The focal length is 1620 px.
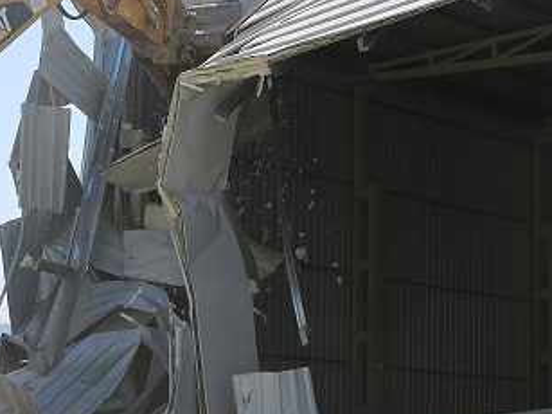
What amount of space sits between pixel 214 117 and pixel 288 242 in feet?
12.2

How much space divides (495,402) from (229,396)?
881 cm

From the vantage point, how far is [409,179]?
22077mm

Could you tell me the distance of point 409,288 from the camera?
72.5 ft

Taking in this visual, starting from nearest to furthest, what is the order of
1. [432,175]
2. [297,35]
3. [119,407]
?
[297,35], [119,407], [432,175]

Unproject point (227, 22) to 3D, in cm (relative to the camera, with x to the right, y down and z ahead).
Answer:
(-55, -209, 1827)

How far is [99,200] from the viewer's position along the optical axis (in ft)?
65.1

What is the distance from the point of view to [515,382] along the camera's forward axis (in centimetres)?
2430

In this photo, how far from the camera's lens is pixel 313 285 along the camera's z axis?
2062cm

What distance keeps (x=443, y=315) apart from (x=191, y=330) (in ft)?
24.7

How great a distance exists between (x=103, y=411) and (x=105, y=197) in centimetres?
285

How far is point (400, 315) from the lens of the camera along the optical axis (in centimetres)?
2190

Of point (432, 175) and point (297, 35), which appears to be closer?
point (297, 35)

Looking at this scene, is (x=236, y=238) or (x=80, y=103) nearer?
(x=236, y=238)

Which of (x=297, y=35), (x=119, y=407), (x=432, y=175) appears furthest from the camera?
(x=432, y=175)

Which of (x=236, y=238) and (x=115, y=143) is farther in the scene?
(x=115, y=143)

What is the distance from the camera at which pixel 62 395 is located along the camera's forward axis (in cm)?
1860

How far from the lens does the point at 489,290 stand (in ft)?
77.9

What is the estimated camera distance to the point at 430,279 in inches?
884

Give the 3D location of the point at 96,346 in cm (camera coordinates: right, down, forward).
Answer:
(-210, 163, 1881)

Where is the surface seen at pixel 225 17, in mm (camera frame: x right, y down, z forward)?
(-572, -2161, 18380)

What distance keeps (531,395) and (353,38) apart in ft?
23.7

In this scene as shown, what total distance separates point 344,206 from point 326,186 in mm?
488
